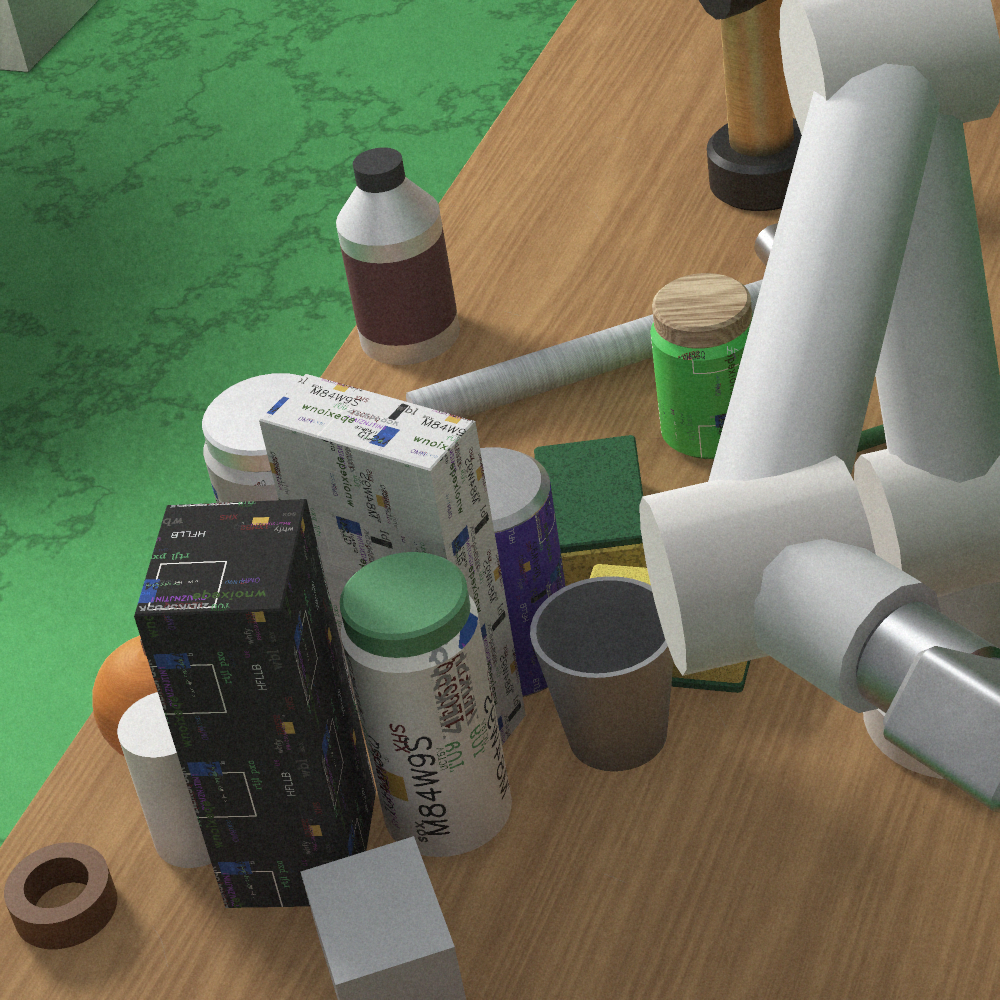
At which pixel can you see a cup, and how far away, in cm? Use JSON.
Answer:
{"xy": [606, 641], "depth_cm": 116.6}

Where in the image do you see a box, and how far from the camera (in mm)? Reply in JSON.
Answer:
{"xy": [256, 695], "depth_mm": 1016}

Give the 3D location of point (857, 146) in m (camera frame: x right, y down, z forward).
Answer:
(0.149, -0.147, 0.957)

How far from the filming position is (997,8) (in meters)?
1.681

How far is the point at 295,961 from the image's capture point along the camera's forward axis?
1084mm

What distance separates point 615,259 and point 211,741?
1.865ft

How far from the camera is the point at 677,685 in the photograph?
118.8 centimetres

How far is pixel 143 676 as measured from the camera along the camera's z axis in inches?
45.54

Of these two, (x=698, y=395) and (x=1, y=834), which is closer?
(x=698, y=395)

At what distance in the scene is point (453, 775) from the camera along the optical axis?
1080mm

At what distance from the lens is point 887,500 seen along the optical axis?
40.54 inches

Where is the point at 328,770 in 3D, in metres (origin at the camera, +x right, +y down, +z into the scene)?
(-0.079, 0.124, 1.056)

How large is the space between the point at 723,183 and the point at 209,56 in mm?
1813

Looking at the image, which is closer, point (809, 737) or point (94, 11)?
point (809, 737)

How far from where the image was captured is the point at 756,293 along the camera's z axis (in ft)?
4.614

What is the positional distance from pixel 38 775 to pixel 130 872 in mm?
1047

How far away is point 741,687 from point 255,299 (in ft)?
5.340

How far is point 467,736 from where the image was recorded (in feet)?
3.515

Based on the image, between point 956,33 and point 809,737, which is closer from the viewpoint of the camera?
point 956,33
